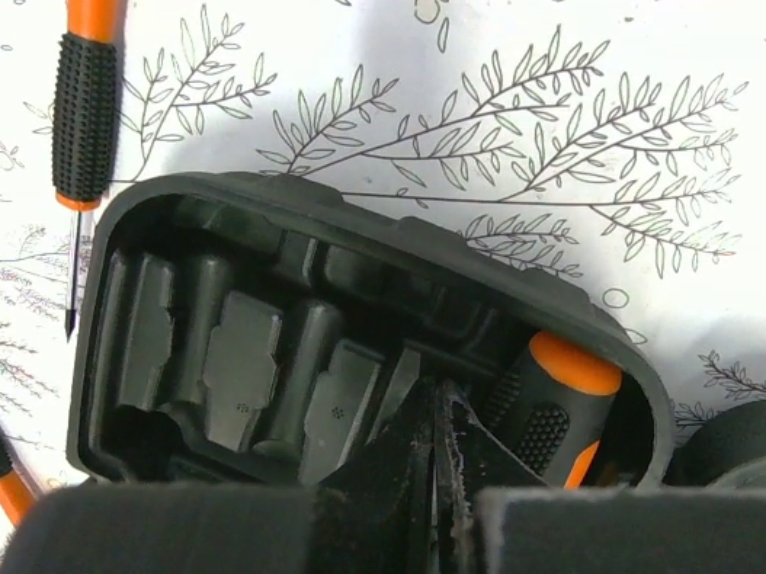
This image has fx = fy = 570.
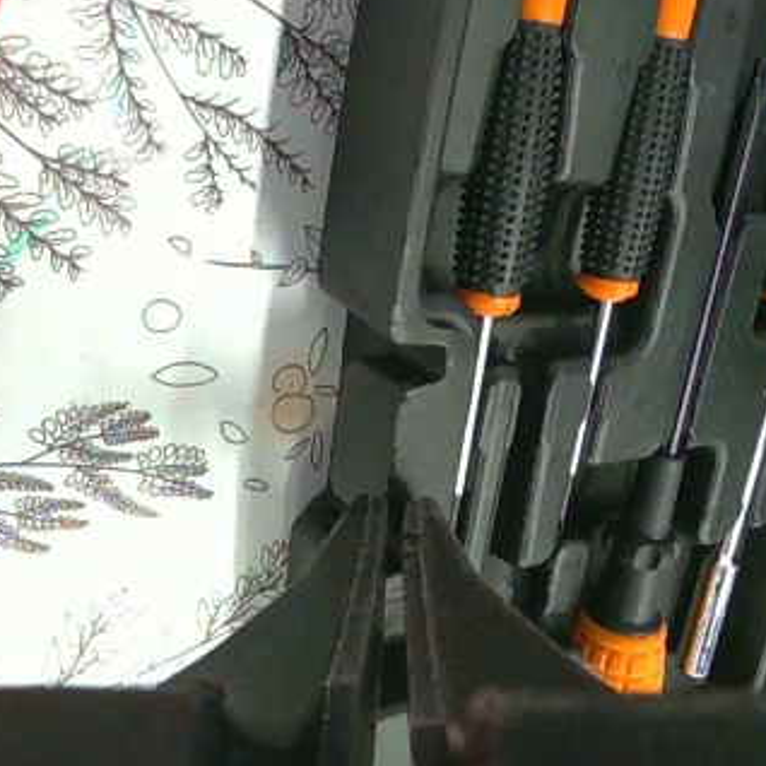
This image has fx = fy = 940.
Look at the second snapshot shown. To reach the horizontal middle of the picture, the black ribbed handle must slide left.
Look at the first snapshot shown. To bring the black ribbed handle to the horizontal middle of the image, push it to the right.
